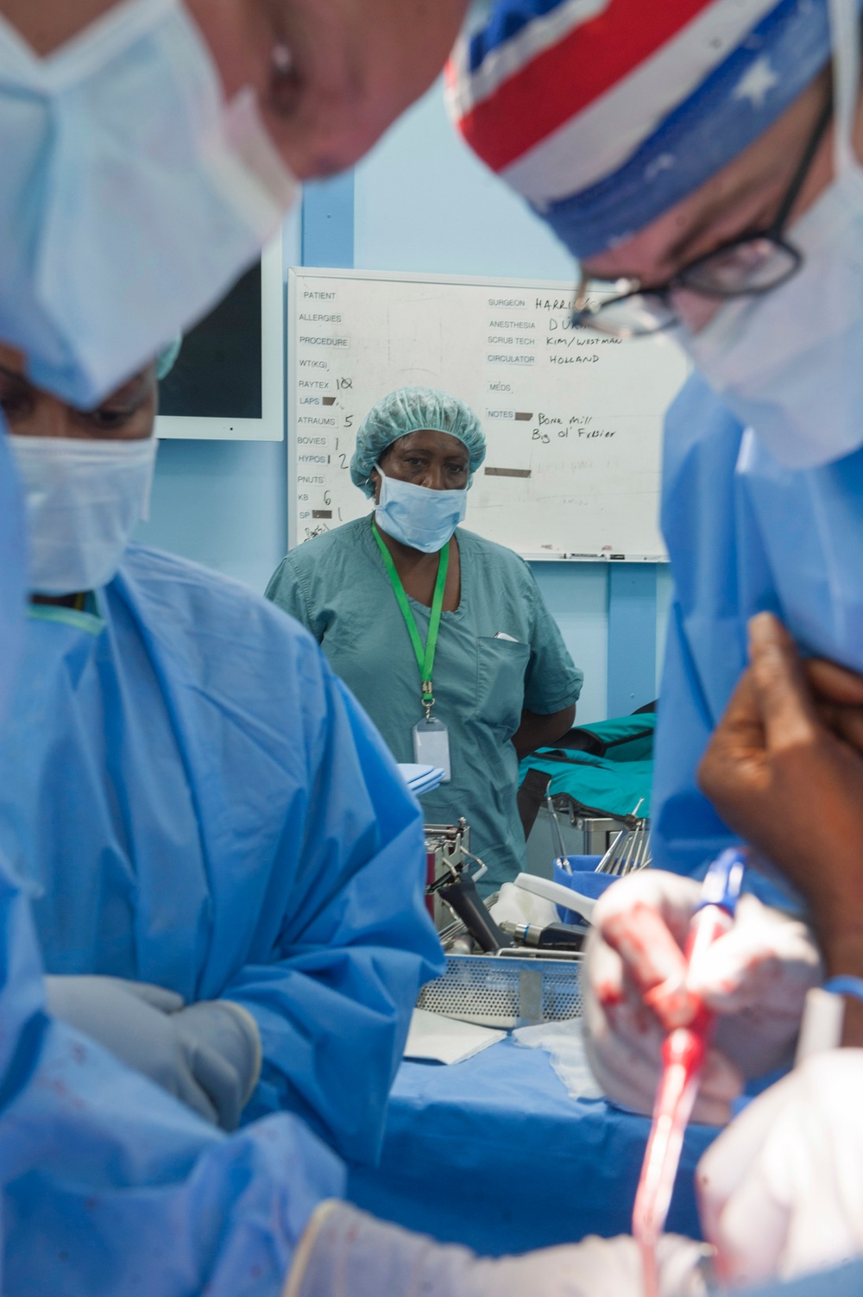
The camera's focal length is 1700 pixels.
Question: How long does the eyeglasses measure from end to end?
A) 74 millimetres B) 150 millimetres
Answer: B

